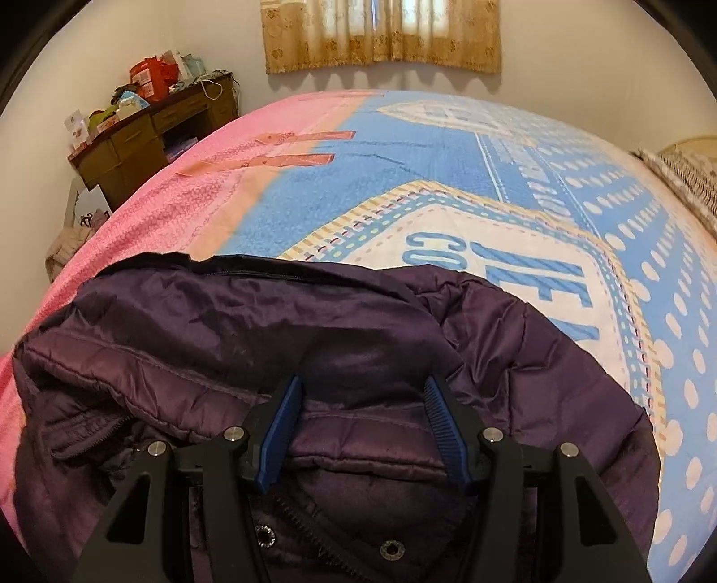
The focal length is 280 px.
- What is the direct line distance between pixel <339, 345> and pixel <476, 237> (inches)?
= 6.3
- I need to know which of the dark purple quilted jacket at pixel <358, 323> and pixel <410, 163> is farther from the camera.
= pixel <410, 163>
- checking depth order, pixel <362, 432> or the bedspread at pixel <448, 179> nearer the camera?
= pixel <362, 432>
